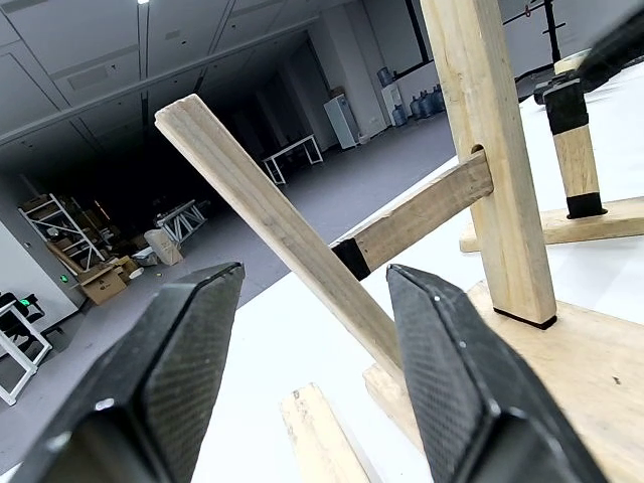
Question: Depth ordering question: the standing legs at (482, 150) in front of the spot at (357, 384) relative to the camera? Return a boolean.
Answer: True

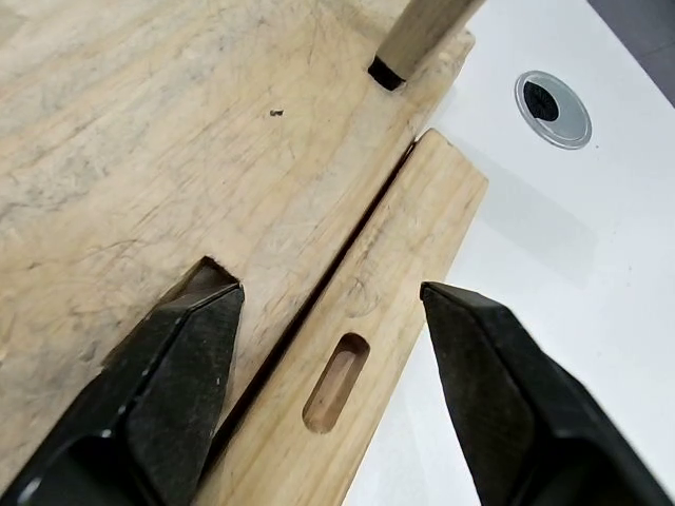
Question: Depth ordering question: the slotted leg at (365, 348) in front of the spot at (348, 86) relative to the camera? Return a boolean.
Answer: True

